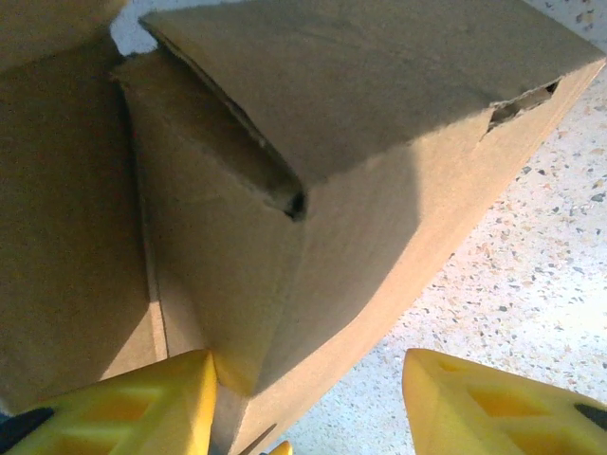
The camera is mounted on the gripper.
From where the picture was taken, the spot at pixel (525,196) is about 16 cm away.
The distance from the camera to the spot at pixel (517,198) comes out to 16 cm.
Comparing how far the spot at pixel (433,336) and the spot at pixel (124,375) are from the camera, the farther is the spot at pixel (433,336).
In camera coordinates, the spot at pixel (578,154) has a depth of 14 cm.
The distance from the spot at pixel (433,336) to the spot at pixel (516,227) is 9 cm.
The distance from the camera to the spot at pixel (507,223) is 17 cm.
